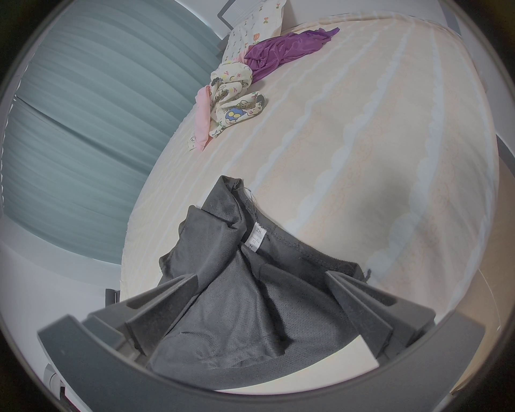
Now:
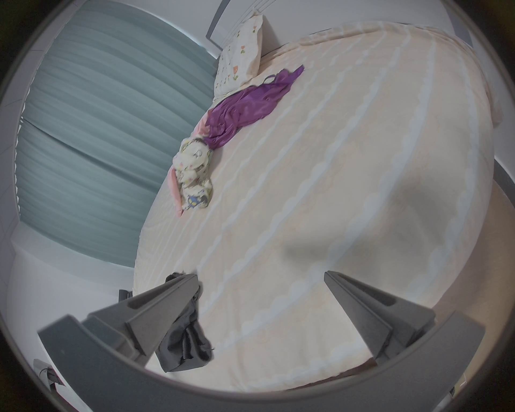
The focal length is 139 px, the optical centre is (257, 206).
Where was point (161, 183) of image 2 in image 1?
[153, 165]
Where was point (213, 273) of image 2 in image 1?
[312, 148]
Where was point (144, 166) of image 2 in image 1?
[137, 145]
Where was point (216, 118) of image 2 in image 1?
[258, 52]
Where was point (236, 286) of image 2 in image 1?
[373, 136]
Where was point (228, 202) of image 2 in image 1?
[303, 92]
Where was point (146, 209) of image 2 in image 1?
[136, 195]
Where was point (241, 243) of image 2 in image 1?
[351, 103]
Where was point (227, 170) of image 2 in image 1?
[283, 82]
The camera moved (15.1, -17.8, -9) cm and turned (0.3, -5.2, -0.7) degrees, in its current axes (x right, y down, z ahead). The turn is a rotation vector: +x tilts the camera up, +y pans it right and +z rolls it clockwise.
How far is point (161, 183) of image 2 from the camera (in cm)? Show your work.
Match in image 1: (153, 165)
Lens distortion: too large to triangulate
Estimated depth ≈ 147.0 cm
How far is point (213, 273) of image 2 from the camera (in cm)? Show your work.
Match in image 1: (312, 148)
Lens distortion: too large to triangulate
Estimated depth ≈ 22.4 cm
